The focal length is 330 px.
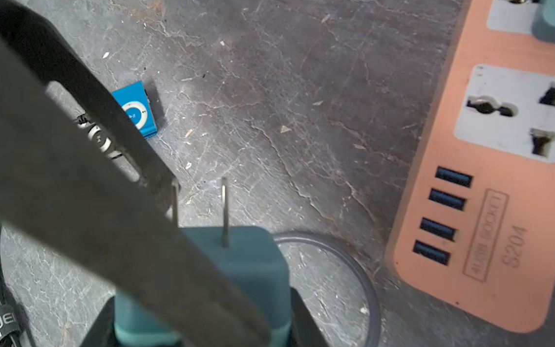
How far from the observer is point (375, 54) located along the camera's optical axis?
20.8cm

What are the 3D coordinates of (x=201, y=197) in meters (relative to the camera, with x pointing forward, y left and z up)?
(0.212, 0.051, -0.014)

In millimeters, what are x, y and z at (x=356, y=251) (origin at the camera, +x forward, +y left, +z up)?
(193, -38, -37)

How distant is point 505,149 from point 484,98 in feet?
0.072

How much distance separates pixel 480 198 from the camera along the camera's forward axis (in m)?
0.160

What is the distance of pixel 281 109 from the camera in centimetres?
21.2

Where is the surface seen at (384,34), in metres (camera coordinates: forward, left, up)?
(0.209, -0.060, 0.078)

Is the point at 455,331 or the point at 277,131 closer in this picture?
the point at 455,331

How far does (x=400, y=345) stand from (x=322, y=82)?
133 mm

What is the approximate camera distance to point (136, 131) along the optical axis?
0.378 feet

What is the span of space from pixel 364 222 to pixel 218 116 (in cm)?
10.6

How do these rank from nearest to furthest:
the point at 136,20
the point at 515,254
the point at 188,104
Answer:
1. the point at 515,254
2. the point at 188,104
3. the point at 136,20

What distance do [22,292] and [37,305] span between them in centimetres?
1.9

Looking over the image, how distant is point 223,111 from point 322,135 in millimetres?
66

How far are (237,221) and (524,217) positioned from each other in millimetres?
128

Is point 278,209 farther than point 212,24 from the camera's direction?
No

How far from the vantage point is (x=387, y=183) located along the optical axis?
0.196m

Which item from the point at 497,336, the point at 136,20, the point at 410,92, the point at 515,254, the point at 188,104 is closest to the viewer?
the point at 515,254

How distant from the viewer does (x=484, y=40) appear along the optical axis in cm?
17.0

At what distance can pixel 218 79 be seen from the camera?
224 mm

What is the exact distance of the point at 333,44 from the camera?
21.4 centimetres

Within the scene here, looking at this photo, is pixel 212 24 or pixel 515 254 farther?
pixel 212 24

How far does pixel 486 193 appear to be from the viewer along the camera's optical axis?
0.524ft
